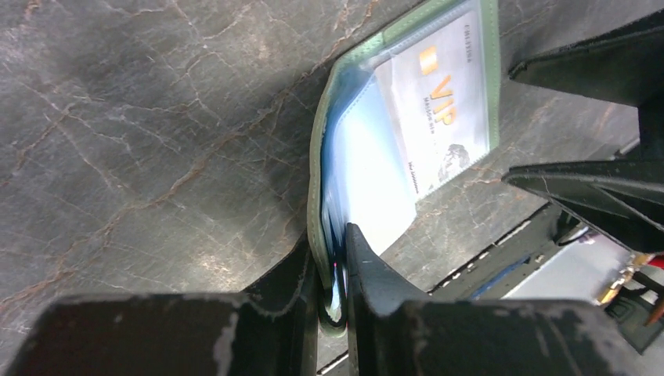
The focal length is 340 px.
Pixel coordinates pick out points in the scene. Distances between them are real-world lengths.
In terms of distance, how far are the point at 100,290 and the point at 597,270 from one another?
727mm

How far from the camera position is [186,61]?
4.29 inches

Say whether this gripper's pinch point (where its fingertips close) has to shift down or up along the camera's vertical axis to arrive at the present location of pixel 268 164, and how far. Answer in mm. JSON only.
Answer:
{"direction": "up", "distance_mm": 29}

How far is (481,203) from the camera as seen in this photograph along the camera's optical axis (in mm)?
257

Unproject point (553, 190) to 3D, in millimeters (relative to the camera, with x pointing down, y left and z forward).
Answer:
(1, -105, 164)

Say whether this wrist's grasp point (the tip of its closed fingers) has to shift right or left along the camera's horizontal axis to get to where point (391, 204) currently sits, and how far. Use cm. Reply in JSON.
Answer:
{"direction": "right", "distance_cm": 3.3}

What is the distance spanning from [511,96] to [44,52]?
0.221 m

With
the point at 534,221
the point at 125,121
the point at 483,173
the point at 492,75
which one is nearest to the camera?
the point at 125,121

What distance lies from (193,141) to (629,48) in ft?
0.660

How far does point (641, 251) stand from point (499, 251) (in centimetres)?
16.1

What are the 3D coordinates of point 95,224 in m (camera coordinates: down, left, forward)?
(0.013, 0.087, 0.121)

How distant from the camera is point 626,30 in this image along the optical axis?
0.520ft

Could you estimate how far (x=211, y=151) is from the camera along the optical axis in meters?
0.128

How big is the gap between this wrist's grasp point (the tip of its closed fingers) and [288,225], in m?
0.029

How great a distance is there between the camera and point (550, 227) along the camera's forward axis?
1.179 feet

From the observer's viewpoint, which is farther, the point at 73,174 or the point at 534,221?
the point at 534,221

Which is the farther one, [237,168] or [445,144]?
[445,144]

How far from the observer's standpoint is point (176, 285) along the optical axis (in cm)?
15.2

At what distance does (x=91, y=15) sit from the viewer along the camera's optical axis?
92mm

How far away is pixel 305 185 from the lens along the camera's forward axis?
160mm

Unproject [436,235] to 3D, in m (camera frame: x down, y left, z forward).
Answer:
(0.034, -0.072, 0.247)

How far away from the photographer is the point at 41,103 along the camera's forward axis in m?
0.096

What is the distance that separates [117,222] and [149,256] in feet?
0.069

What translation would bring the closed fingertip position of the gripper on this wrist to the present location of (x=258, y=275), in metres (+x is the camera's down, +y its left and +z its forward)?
(0.026, 0.039, 0.026)

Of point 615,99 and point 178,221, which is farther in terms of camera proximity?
point 615,99

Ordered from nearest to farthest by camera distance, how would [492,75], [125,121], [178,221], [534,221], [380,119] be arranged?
[125,121], [178,221], [380,119], [492,75], [534,221]

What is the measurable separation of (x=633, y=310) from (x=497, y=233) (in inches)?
149.77
